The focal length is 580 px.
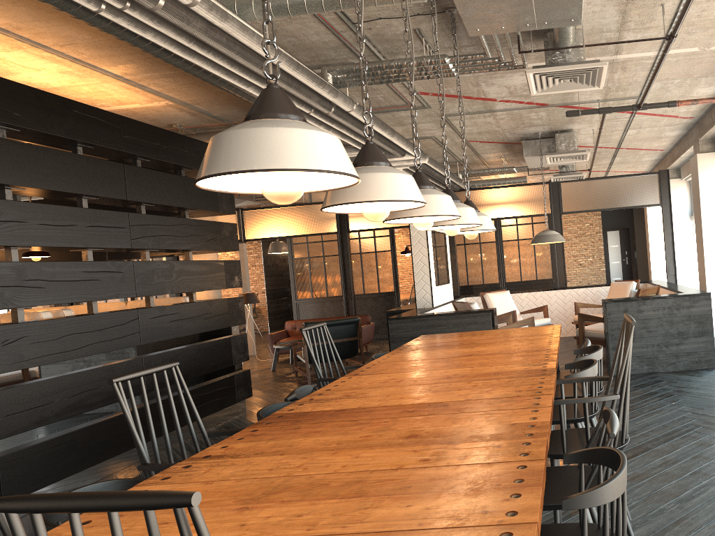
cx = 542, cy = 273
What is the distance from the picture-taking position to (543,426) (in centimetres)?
187

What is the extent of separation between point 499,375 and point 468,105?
439 cm

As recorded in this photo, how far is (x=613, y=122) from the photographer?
7853 mm

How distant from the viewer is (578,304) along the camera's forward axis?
8908mm

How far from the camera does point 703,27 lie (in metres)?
4.72

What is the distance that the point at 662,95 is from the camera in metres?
6.68

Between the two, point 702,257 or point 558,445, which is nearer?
point 558,445

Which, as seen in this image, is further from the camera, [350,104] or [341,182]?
[350,104]

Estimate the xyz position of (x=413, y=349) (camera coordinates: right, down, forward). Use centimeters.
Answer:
(-88, 52, 397)

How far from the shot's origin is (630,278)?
1773 cm

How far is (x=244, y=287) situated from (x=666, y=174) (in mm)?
8009

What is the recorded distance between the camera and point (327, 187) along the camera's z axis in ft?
5.09

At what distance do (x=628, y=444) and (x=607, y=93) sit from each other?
3.97 metres

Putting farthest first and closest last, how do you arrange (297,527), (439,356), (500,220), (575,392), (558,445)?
(500,220)
(439,356)
(575,392)
(558,445)
(297,527)

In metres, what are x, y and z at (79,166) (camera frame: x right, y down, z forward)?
(-3.32, -0.77, 4.17)

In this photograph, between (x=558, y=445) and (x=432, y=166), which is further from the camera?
(x=432, y=166)

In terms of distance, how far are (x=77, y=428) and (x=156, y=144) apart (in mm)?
2394

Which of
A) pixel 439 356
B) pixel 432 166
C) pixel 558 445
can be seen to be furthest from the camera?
pixel 432 166

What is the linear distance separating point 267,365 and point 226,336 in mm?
3765

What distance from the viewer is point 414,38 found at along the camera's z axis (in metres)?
4.45

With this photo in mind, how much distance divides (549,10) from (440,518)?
3.21 meters

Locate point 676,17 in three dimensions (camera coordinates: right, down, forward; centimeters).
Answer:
(104, -197, 448)

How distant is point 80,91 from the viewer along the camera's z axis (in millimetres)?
5010
